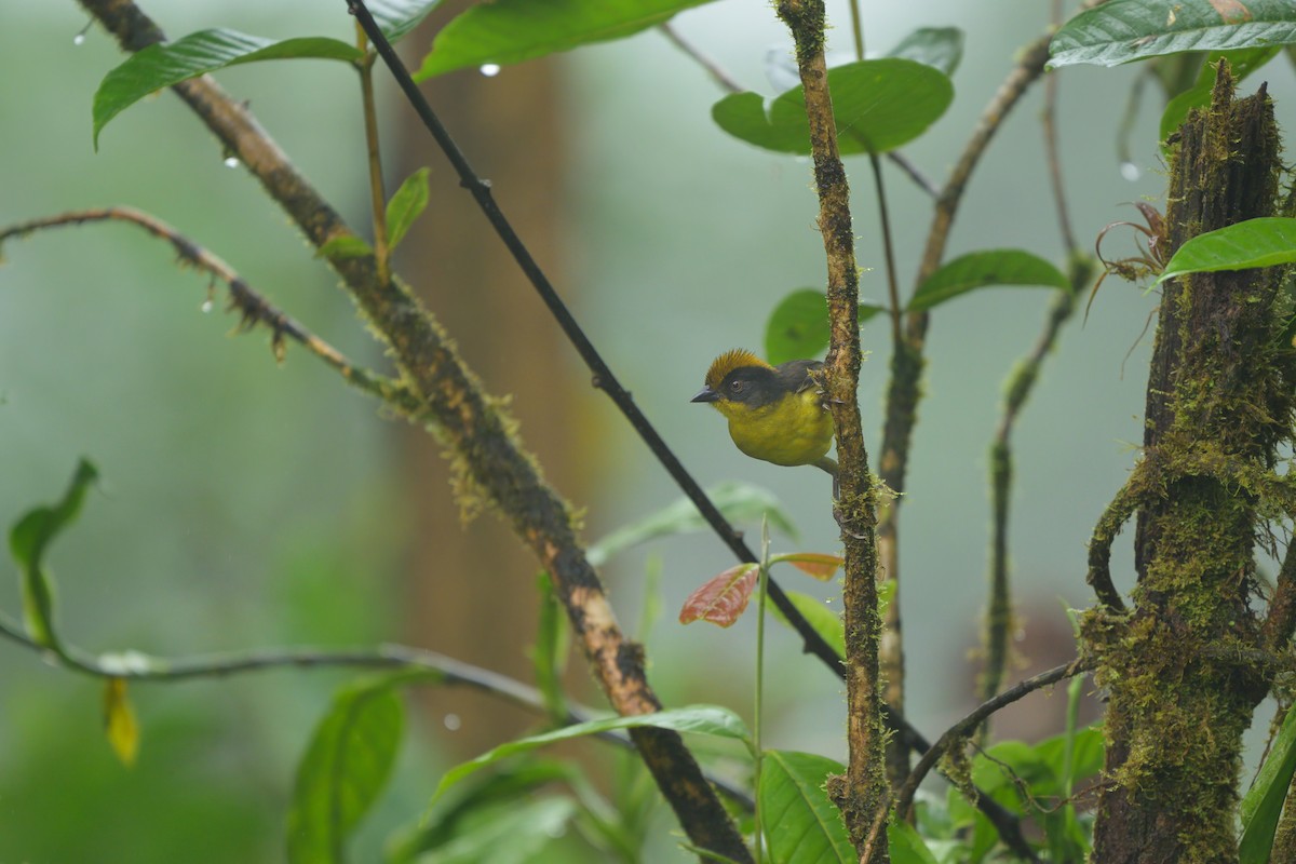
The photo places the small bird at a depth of 25.3 in.
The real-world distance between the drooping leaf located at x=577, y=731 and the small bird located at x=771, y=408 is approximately 6.5 in.
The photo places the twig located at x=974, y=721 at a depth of 23.7 in.
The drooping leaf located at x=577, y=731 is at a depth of 23.9 in.
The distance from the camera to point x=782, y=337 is 30.3 in.
